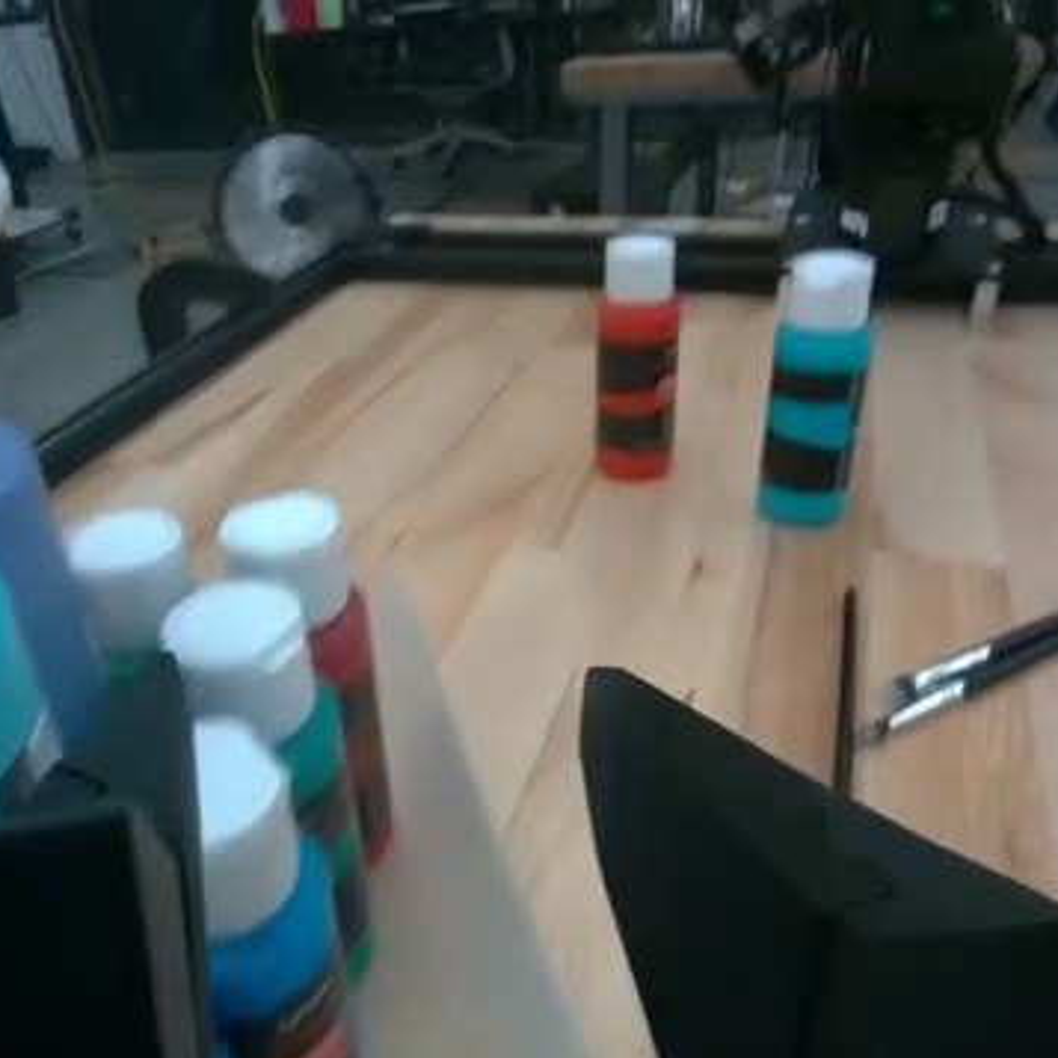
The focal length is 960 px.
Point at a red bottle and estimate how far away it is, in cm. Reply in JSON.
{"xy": [641, 312], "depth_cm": 37.8}
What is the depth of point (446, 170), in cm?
411.8
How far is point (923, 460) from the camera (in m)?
0.407
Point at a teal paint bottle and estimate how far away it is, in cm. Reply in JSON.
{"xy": [232, 626], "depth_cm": 17.6}
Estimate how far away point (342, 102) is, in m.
4.082
